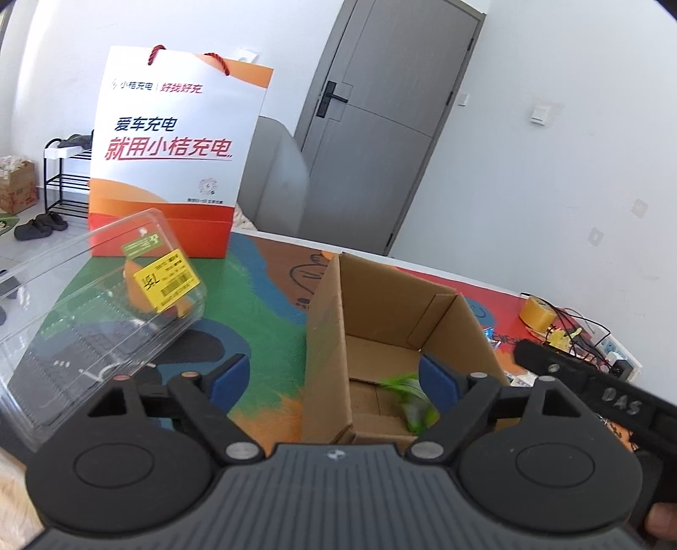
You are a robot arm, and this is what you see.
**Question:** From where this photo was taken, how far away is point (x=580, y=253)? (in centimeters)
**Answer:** Close to 83.7 centimeters.

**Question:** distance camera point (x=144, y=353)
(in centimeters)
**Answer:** I'd estimate 22.8 centimeters.

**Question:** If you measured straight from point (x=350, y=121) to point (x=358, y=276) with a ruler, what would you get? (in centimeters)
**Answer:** About 171.2 centimeters, straight-line.

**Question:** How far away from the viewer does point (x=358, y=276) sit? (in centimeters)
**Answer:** I'd say 33.0 centimeters.

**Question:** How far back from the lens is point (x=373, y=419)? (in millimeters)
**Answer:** Roughly 275 millimeters from the viewpoint.

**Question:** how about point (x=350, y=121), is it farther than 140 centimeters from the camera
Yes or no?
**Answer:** Yes.

